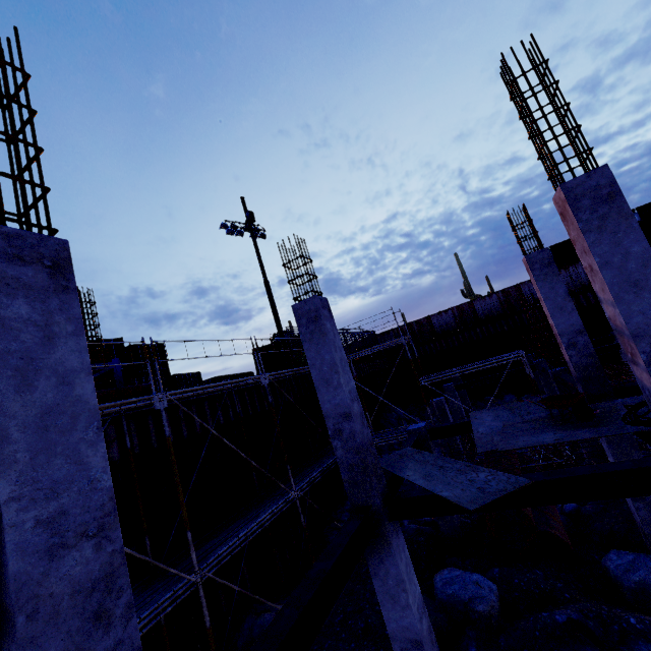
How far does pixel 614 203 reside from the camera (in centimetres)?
459

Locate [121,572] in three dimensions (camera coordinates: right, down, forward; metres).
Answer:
(-1.42, 1.72, 2.27)

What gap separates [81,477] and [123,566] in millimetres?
694

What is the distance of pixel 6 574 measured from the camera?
1.84 metres

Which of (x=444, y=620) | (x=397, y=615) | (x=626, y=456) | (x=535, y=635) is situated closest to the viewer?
(x=397, y=615)

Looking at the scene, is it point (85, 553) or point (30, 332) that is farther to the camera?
point (30, 332)

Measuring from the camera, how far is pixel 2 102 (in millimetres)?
3164

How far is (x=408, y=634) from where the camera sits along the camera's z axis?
5.71 meters

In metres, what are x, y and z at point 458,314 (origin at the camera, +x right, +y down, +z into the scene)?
(11.71, -0.94, 28.70)

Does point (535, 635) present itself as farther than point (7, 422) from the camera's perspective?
Yes

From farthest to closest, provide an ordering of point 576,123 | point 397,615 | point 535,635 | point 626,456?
point 626,456
point 535,635
point 397,615
point 576,123

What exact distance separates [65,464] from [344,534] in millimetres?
4399

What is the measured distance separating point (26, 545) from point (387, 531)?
5505 mm

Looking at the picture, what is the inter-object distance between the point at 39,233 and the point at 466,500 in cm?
614

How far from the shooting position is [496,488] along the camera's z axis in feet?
16.8

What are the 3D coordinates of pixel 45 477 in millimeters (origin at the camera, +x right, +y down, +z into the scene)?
(-1804, 979, 2096)

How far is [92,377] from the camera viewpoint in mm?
2535

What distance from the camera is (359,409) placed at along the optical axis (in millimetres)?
6660

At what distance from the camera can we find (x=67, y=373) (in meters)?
2.40

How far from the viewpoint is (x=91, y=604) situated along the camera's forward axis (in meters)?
2.07

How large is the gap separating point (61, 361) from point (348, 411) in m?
4.79

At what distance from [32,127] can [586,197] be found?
666 centimetres

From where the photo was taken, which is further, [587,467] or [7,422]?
[587,467]
